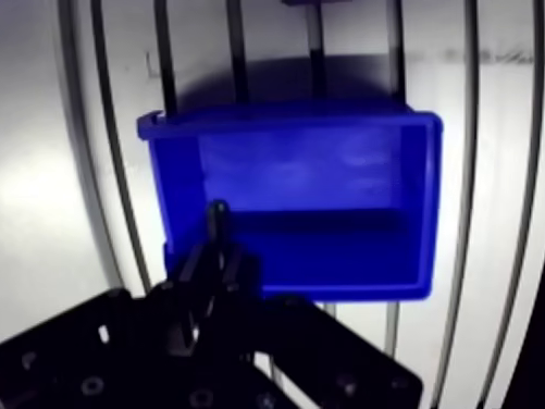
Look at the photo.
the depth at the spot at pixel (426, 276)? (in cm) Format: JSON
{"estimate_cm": 21.5}
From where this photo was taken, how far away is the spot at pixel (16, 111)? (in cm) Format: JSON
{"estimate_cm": 27.9}
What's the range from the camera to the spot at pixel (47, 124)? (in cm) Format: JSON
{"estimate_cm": 28.0}
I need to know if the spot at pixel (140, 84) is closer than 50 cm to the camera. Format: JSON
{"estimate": true}
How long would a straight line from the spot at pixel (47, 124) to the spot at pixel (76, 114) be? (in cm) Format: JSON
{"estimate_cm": 2.6}
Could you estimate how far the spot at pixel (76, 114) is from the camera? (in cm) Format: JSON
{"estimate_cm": 28.1}
